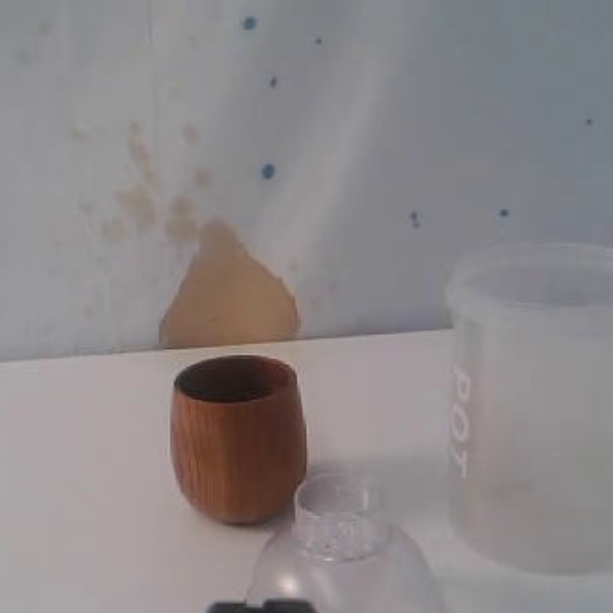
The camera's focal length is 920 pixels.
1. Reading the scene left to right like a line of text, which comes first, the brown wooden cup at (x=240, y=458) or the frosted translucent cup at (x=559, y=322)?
the brown wooden cup
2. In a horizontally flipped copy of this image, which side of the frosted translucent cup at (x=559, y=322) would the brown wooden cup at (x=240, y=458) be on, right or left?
right
